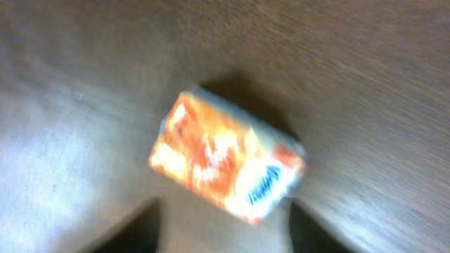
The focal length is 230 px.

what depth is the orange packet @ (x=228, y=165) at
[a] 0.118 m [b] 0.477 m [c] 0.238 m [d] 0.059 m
a
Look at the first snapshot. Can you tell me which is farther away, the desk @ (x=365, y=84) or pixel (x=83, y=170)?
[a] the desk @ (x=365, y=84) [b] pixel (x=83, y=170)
b
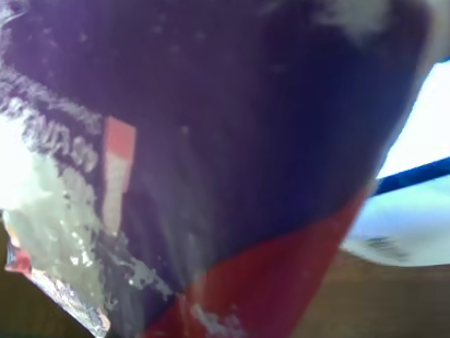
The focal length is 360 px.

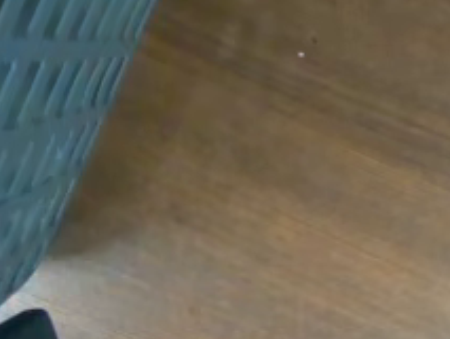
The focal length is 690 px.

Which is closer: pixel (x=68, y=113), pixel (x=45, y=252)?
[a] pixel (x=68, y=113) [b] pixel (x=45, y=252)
a
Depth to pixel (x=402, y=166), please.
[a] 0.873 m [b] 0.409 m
b
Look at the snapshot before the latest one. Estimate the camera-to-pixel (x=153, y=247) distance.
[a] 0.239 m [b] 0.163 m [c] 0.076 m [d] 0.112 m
c
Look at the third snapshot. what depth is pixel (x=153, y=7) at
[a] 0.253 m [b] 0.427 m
b
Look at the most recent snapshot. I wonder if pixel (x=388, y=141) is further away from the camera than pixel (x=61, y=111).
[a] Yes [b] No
a
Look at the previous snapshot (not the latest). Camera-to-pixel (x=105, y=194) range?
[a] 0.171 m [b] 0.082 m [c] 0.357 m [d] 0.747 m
b
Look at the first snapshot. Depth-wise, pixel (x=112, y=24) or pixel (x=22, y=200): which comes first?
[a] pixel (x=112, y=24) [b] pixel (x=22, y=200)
a
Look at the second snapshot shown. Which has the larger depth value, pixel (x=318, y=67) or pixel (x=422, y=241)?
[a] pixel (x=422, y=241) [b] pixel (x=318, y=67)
a
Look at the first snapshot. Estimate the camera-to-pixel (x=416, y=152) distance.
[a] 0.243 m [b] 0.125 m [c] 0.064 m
b
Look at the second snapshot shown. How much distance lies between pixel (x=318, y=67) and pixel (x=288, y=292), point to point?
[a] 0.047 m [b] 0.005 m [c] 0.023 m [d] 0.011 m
a
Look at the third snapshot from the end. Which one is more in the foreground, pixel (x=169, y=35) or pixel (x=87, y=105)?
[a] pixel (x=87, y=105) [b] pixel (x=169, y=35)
b
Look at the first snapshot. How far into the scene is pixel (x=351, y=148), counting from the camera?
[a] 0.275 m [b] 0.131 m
b
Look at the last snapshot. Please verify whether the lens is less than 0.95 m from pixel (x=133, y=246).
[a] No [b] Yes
b
